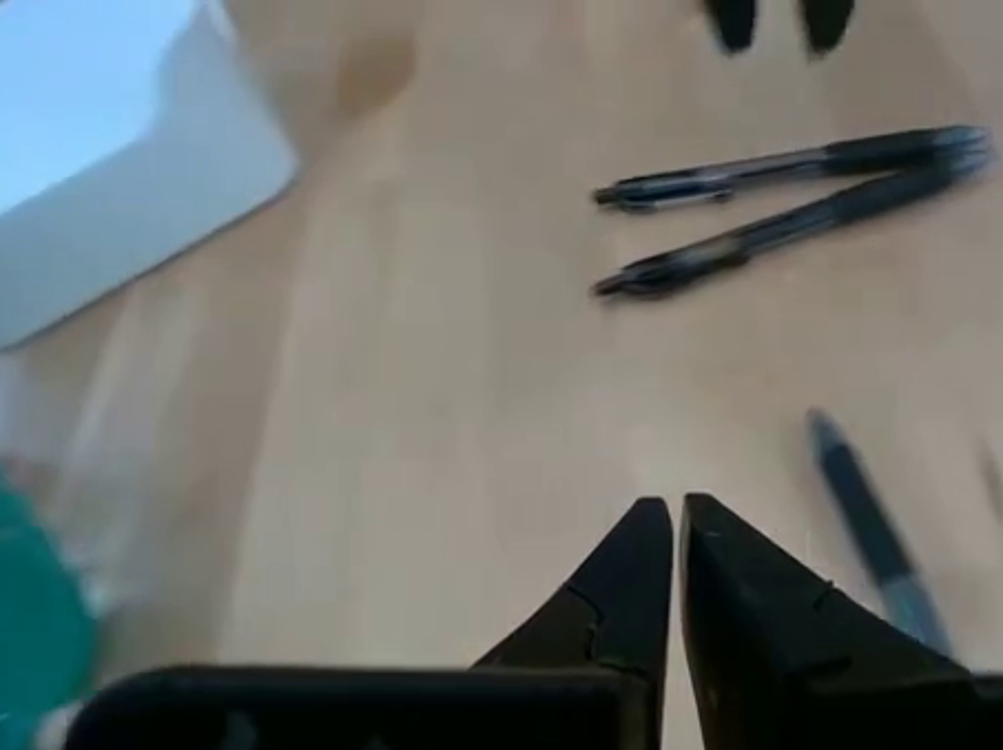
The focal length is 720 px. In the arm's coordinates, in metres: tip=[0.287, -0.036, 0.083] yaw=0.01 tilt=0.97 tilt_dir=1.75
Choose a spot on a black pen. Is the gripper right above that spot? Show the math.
Black pen: pixel (911, 607)
Where the gripper would land: (734, 678)
Gap right in the image: about 0.046 m
Gap up in the image: about 0.013 m
Image right, in the arm's axes = (cos(yaw), sin(yaw)) = (cos(0.01), sin(0.01)) = (1.000, 0.010)
Image up, in the arm's axes = (-sin(yaw), cos(yaw)) = (-0.010, 1.000)
Move = gap right * image right + gap up * image up = 0.046 * (1.000, 0.010) + 0.013 * (-0.010, 1.000) = (0.046, 0.013) m
Target = tip + move = (0.287, -0.036) + (0.046, 0.013) = (0.333, -0.023) m
Distance to move = sqrt(0.046^2 + 0.013^2) = 0.048 m
Lined up (within 0.02 m)? 0.048 >= 0.02, so no
